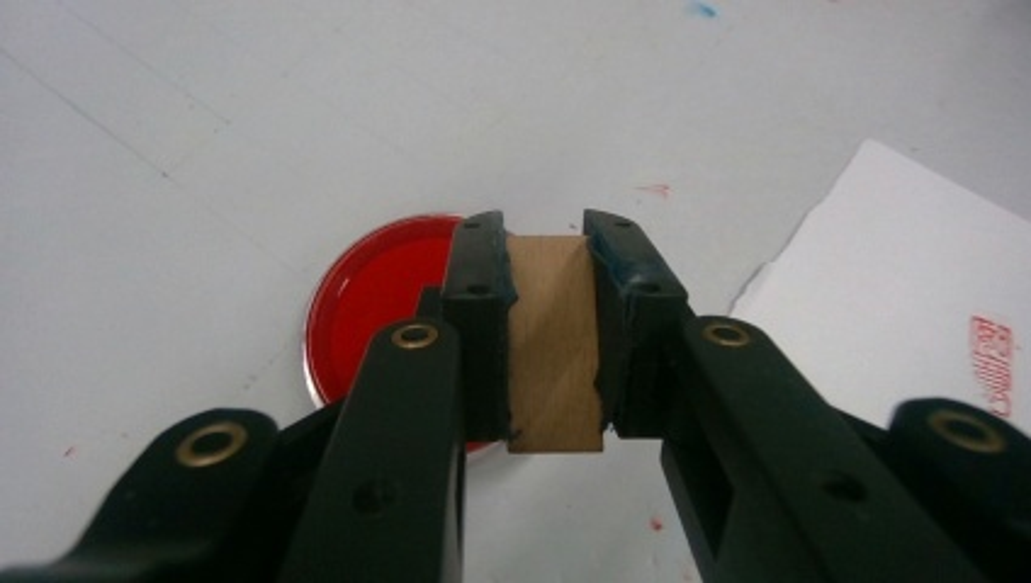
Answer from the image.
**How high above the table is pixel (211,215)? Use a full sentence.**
Pixel (211,215) is 0.0 cm above the table.

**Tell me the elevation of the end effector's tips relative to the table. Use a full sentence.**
The tool tip's height over the table is 6.7 cm.

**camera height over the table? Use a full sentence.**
The lens's height over the table is 16.6 cm.

